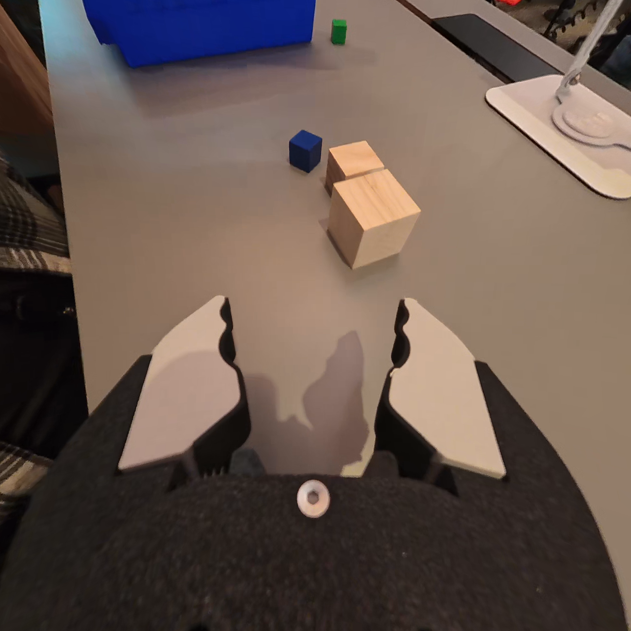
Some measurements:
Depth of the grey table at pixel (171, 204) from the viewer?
around 10.2 inches
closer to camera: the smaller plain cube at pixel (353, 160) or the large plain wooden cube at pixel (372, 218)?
the large plain wooden cube
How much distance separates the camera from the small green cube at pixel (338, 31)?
around 15.7 inches
